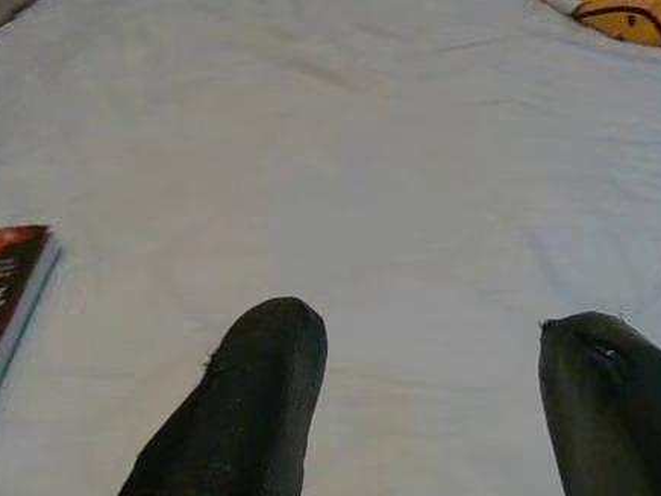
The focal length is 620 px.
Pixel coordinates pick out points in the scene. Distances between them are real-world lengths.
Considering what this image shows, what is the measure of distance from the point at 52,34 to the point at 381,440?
779mm

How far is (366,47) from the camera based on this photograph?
69.1cm

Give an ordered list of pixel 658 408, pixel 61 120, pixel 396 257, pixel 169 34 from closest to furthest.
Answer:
pixel 658 408 < pixel 396 257 < pixel 61 120 < pixel 169 34

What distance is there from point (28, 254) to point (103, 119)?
0.772ft

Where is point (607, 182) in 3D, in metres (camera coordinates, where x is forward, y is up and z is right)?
(0.431, 0.046, 0.197)

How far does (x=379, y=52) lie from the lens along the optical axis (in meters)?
0.678

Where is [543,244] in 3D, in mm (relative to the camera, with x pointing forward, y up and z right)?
(387, 2, 136)

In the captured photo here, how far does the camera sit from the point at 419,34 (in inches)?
27.81

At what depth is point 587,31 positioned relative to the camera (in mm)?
654

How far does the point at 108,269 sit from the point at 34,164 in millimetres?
188

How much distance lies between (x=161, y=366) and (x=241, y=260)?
0.095 m

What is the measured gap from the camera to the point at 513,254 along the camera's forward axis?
0.384 m

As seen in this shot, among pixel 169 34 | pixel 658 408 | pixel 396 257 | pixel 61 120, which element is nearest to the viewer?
pixel 658 408

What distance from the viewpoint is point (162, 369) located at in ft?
1.133

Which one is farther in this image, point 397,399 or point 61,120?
point 61,120

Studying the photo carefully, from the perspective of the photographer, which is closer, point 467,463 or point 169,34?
point 467,463

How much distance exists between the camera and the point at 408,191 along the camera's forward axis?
45.5 centimetres

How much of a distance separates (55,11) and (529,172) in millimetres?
758

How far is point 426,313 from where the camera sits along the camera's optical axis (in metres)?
0.353

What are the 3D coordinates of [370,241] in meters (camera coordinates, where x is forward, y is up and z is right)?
(0.414, 0.003, 0.027)

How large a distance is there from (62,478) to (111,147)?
33.6cm

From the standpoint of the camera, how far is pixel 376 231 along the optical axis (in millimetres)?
422
